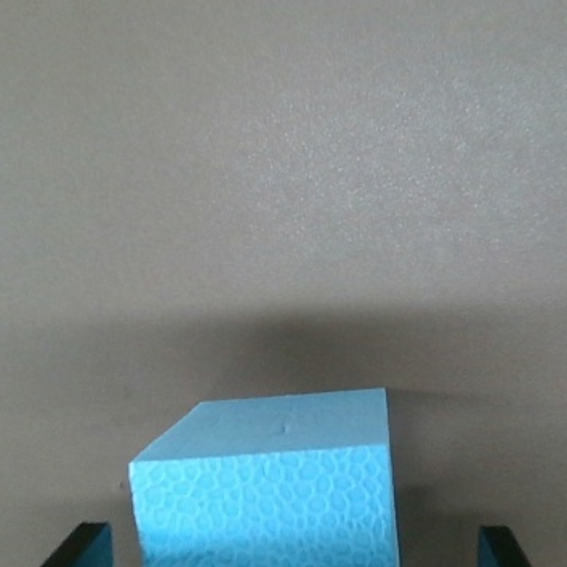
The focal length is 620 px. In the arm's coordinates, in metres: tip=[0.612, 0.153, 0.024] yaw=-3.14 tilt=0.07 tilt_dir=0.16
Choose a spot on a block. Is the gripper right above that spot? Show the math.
Block: at (276, 545)
Where the gripper would land: (297, 537)
Error right in the image ≈ 0.001 m
Error up in the image ≈ 0.015 m
Image right, in the arm's axes = (cos(yaw), sin(yaw)) = (cos(-3.14), sin(-3.14)) = (-1.000, -0.002)
Image up, in the arm's axes = (-sin(yaw), cos(yaw)) = (0.002, -1.000)
Move = error right * image right + error up * image up = 0.001 * (-1.000, -0.002) + 0.015 * (0.002, -1.000) = (-0.001, -0.015) m
Goal = tip + move = (0.612, 0.153) + (-0.001, -0.015) = (0.611, 0.138) m
Length of the move = sqrt((-0.001)^2 + (-0.015)^2) = 0.015 m
Lined up (within 0.02 m)? 0.015 < 0.02, so yes
